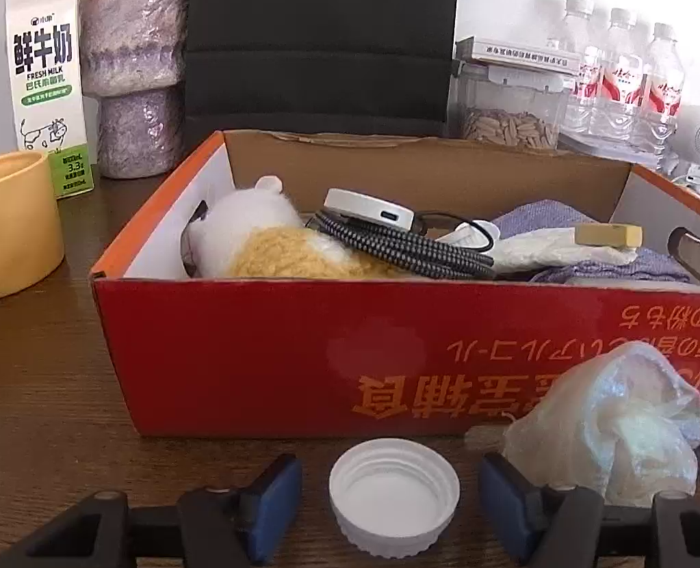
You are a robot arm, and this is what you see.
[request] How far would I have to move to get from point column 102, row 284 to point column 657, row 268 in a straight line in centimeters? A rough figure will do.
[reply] 26 centimetres or so.
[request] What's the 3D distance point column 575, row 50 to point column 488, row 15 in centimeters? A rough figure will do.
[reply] I'd say 11 centimetres.
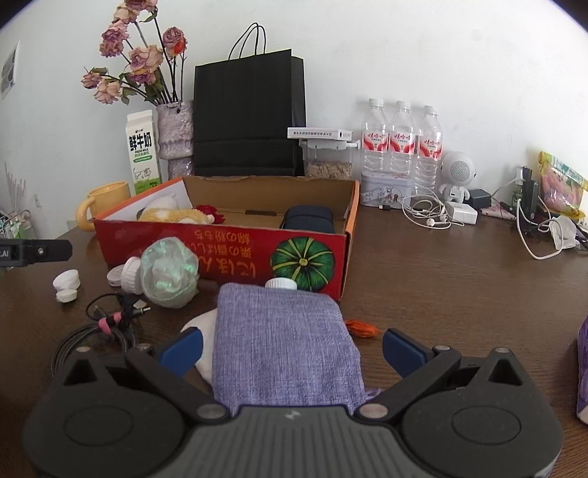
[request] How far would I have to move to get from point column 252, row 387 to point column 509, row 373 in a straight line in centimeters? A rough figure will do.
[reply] 13 centimetres or so.
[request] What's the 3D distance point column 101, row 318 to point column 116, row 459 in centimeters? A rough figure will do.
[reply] I'd say 22 centimetres.
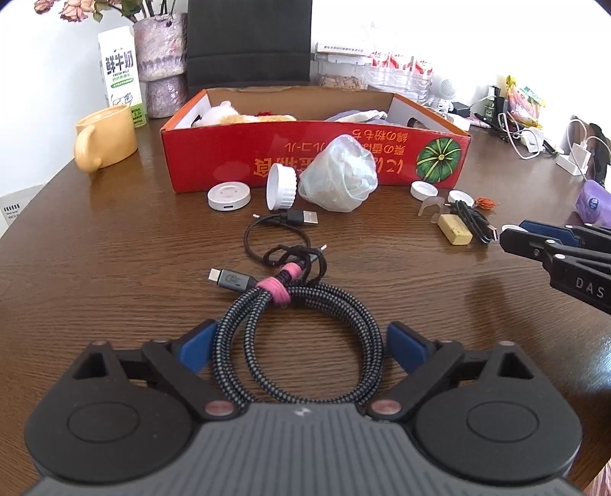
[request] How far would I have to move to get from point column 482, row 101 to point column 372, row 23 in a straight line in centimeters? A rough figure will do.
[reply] 41 centimetres or so.
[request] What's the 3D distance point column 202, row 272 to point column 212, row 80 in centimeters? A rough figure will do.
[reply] I'd say 49 centimetres.
